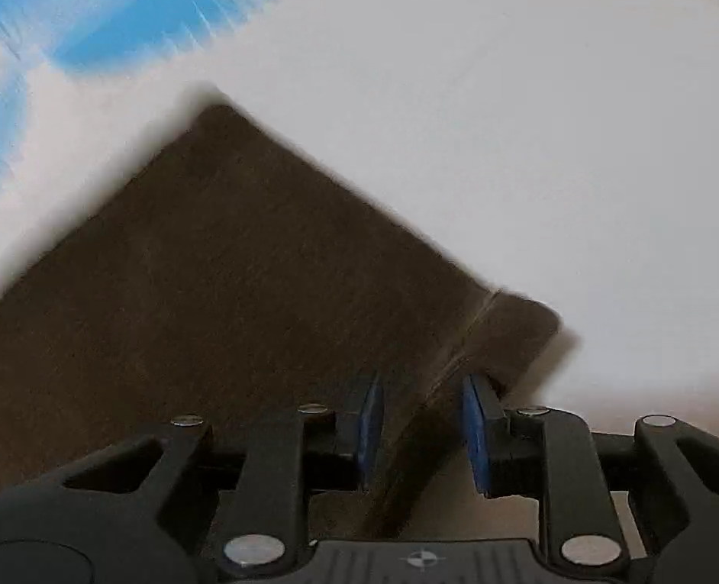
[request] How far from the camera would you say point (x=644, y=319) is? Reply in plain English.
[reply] The photo places point (x=644, y=319) at a depth of 183 mm.
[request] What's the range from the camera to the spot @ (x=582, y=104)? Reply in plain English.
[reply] The spot @ (x=582, y=104) is at a depth of 232 mm.
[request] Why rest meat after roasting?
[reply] Resting helps the meat keep its juices when it is cut.
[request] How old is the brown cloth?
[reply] I can't tell the cloth's age from a photo.
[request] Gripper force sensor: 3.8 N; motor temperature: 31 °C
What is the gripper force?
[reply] The gripper force reads 3.8 N.
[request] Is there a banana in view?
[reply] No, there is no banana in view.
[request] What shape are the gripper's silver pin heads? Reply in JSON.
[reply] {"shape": "round"}
